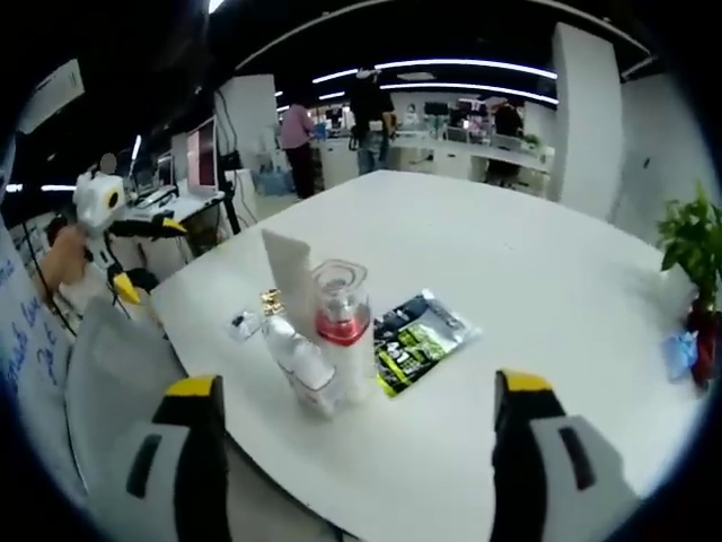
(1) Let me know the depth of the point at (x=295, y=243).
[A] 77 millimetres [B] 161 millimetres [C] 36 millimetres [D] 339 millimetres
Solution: B
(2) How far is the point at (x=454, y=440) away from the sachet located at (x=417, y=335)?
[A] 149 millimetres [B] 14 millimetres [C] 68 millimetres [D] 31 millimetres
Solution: A
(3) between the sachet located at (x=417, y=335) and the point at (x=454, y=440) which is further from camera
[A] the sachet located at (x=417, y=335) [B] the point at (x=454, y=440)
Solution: A
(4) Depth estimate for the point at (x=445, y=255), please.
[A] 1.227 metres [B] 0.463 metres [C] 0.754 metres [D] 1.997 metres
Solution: B
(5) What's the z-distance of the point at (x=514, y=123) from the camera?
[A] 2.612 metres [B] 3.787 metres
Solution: A
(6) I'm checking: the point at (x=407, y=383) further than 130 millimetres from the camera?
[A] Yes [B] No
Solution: A
